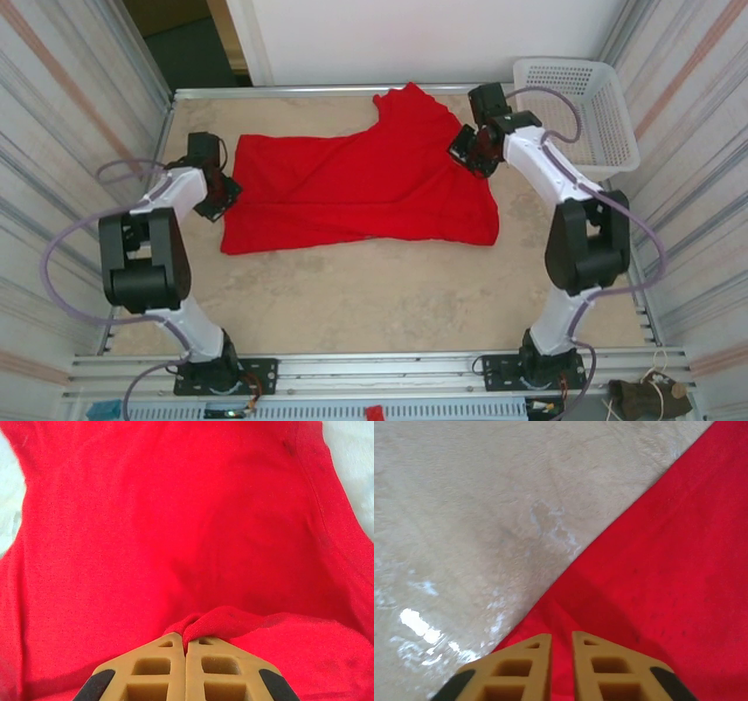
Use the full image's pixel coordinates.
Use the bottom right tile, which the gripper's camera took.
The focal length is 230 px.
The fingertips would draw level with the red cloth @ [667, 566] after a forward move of 5.4 cm.
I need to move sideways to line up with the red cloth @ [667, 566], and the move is 6.5 cm right.
